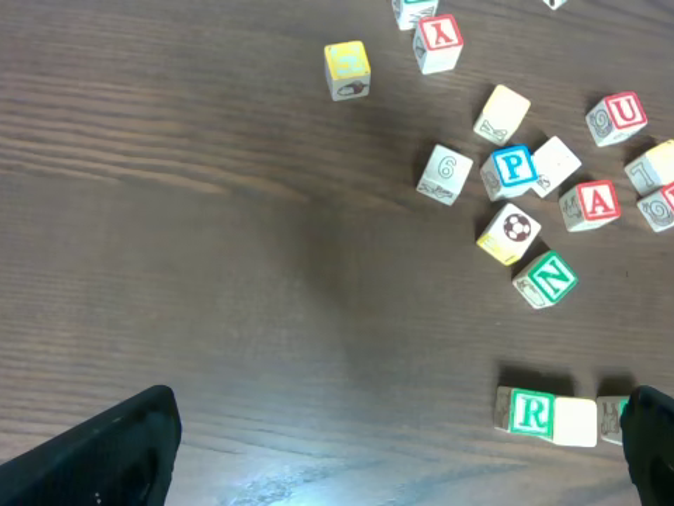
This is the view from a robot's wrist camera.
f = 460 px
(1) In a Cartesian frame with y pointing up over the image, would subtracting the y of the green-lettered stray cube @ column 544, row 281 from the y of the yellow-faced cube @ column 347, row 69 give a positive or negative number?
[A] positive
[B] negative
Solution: A
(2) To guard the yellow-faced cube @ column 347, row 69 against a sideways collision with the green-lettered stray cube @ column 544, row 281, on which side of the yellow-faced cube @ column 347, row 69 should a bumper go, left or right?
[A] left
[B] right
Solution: B
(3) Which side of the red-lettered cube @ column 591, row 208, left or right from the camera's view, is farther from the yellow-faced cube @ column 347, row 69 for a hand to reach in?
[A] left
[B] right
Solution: B
